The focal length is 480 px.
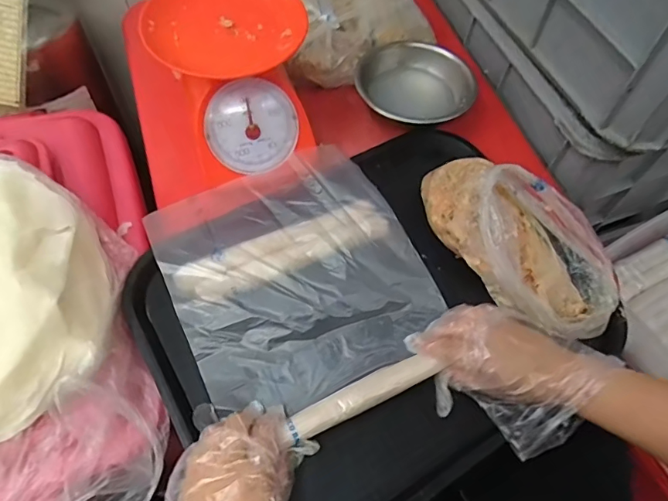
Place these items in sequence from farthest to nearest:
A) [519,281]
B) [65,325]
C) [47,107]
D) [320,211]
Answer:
[47,107], [320,211], [519,281], [65,325]

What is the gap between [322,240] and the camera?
51.2 cm

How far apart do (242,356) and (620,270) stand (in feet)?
1.843

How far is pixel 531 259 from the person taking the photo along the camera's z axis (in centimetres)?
49.9

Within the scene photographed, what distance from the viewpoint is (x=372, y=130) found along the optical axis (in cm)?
62.2

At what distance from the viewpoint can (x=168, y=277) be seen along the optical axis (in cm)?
48.6

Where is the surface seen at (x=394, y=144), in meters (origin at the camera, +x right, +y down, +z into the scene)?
(0.077, -0.134, 0.604)

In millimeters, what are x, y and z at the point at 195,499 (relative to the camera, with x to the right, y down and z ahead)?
(-103, 186, 356)

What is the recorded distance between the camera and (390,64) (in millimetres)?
620

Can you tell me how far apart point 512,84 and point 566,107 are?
102 millimetres

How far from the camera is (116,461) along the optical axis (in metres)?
0.409

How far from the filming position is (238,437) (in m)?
0.369

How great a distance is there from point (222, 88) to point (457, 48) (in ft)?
1.289

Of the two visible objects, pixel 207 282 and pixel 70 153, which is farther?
pixel 70 153

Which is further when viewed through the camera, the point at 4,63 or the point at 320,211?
the point at 4,63

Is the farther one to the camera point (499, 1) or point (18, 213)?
point (499, 1)

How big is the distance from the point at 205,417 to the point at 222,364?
0.174 feet

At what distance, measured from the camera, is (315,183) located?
0.544 m

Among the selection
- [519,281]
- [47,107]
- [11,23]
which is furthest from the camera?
[47,107]

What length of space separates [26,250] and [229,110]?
248 mm

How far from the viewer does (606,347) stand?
0.474 metres

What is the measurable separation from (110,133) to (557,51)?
0.561 metres

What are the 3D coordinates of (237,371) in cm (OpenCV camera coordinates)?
(-9.3, 11.7, 46.0)
